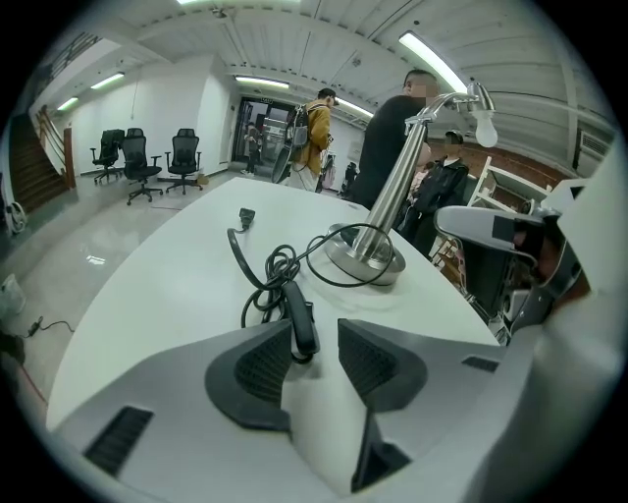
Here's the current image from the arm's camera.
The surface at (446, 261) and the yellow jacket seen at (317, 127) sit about 2472 mm from each other.
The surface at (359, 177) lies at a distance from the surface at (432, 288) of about 791 mm.
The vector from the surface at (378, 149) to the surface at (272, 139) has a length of 5066 mm.
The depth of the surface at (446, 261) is 1792 mm.
